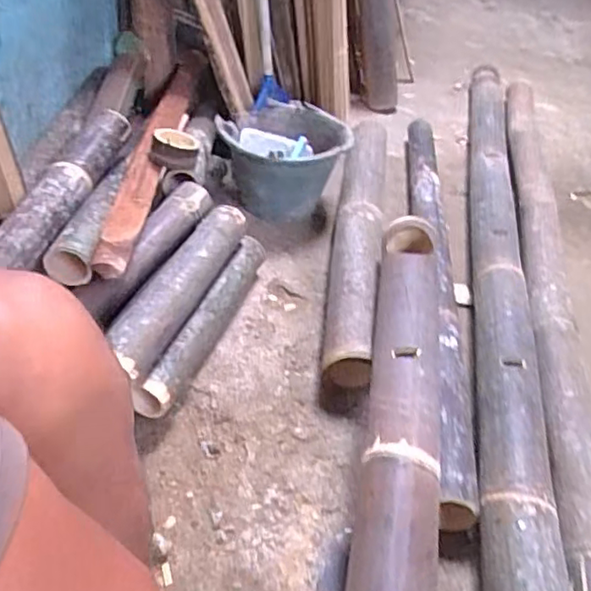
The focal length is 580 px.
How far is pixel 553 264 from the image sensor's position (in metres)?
1.046

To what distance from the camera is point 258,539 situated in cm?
68.3

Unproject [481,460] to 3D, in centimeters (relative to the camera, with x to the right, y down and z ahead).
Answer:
(23.3, 20.6, 72.7)

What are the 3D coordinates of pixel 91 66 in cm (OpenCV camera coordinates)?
(-45.3, -50.7, 128.4)

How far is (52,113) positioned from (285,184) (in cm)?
46.1

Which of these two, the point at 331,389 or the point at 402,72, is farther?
the point at 402,72

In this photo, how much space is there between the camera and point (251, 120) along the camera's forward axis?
3.818ft

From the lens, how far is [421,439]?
637mm

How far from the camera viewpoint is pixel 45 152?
40.93 inches

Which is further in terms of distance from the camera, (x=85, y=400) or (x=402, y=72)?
(x=402, y=72)

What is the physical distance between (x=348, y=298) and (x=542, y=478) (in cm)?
37.1

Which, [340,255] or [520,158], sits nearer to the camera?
[340,255]

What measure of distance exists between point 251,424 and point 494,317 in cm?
40.5

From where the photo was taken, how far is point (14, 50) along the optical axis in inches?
38.36

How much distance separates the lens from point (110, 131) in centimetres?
94.5

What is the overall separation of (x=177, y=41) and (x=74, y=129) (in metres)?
0.447

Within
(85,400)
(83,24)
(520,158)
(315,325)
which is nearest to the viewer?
(85,400)

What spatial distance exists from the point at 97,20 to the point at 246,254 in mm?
665

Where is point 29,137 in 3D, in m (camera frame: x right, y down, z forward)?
(-0.486, -0.288, 1.060)

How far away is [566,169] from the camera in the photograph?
1452mm

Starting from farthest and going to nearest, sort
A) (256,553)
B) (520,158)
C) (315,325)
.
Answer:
(520,158) > (315,325) > (256,553)

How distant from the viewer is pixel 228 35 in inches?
47.52

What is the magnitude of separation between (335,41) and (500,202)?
561 millimetres
